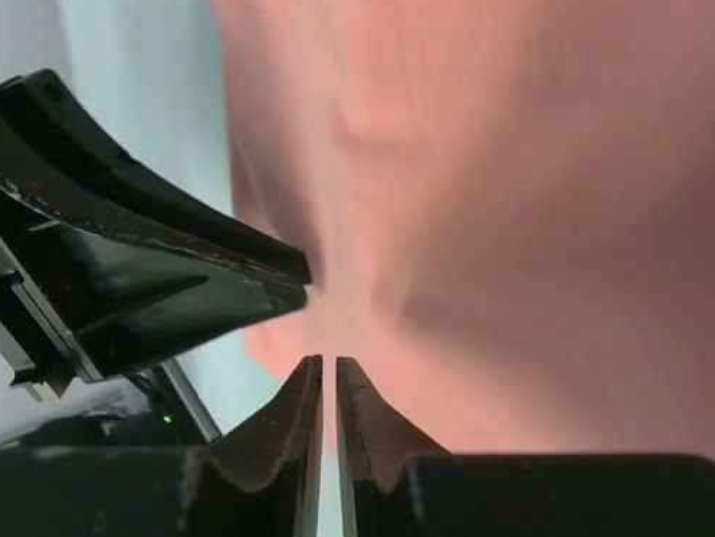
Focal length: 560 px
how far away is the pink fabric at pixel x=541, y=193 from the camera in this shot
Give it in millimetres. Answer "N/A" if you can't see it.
148mm

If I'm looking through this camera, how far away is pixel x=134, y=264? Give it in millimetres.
197mm

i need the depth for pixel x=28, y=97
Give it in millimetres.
174mm

